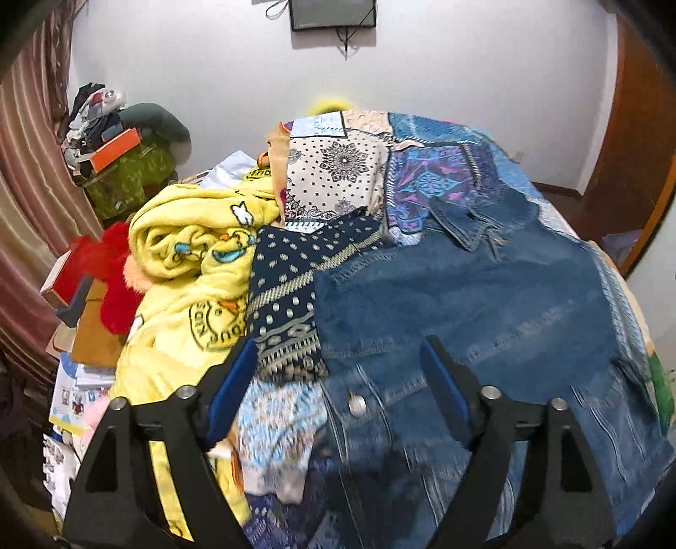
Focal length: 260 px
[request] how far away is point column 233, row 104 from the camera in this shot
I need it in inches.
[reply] 43.9 inches from the camera.
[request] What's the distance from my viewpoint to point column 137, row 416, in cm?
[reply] Maybe 5.5 centimetres.
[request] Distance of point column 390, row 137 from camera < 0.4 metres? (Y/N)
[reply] N
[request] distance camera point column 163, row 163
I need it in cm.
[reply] It's roughly 115.7 centimetres from the lens.
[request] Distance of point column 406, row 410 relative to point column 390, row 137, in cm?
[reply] Around 58.8 centimetres, point to point.
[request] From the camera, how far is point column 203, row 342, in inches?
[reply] 11.7 inches, roughly.
